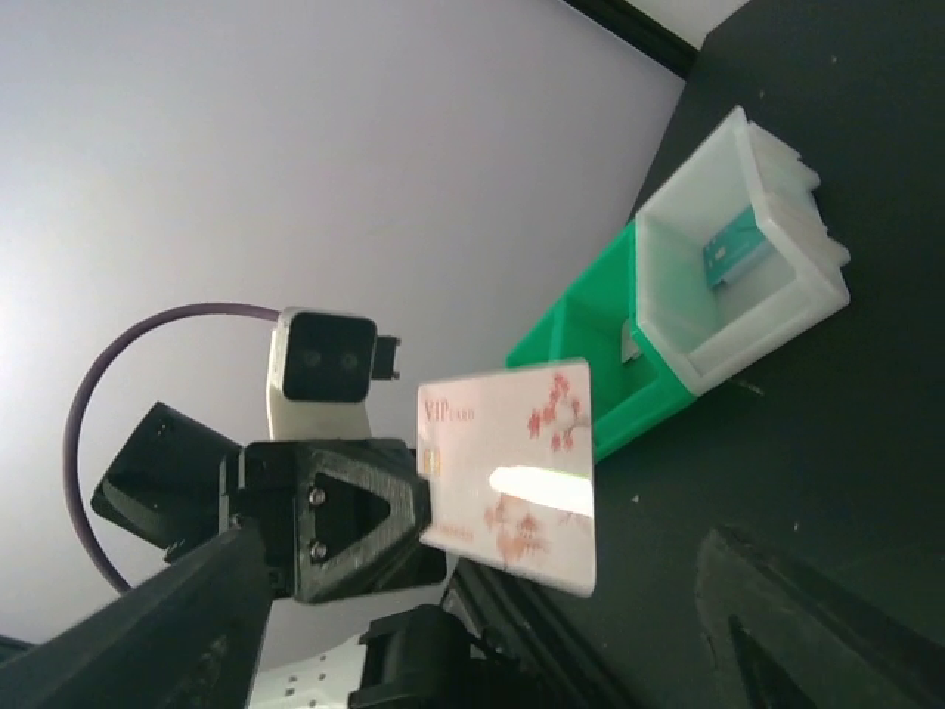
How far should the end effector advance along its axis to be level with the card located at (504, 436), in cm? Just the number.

6.4

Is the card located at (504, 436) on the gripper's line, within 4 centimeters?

yep

